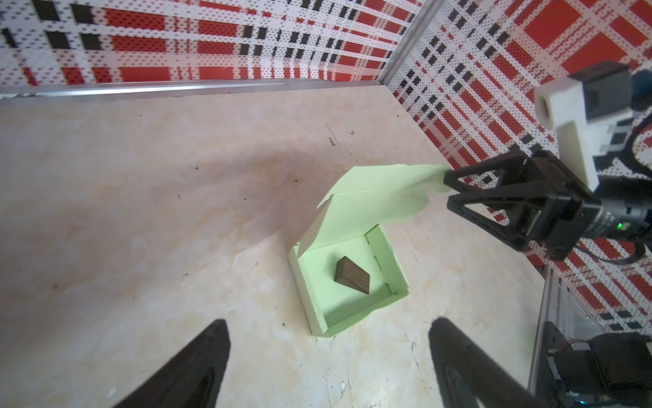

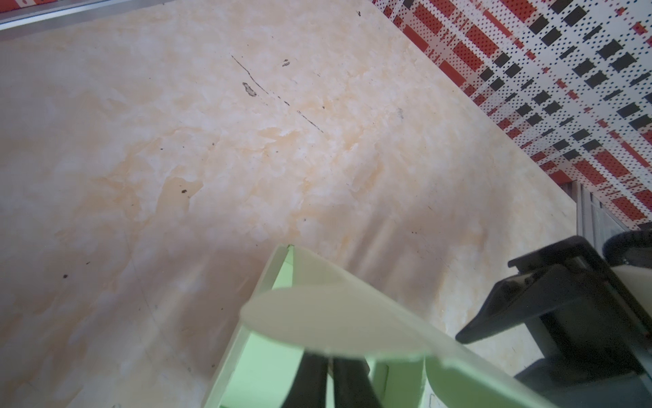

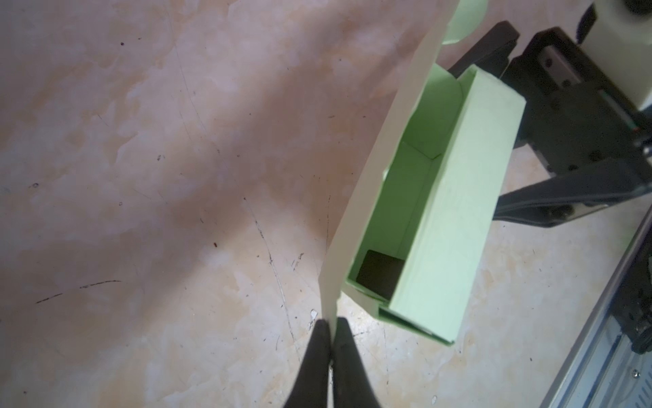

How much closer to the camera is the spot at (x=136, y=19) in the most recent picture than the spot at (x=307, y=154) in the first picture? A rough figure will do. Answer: 10 in
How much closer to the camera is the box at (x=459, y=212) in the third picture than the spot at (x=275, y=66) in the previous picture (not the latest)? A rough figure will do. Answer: 8 in
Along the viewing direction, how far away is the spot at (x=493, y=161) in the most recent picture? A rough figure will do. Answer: 5 in
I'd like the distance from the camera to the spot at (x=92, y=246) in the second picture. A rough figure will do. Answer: 7 in
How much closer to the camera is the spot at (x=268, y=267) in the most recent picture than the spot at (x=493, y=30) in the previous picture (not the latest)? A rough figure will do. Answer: 10 in
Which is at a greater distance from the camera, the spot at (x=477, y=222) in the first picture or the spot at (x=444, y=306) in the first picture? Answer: the spot at (x=444, y=306) in the first picture
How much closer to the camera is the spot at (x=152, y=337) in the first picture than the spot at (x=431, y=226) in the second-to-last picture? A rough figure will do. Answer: 3 in
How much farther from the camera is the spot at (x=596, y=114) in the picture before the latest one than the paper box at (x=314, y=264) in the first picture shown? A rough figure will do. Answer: 4 in
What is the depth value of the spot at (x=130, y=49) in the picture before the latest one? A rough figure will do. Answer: 10 in
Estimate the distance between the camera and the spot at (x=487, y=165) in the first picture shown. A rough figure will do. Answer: 10 in
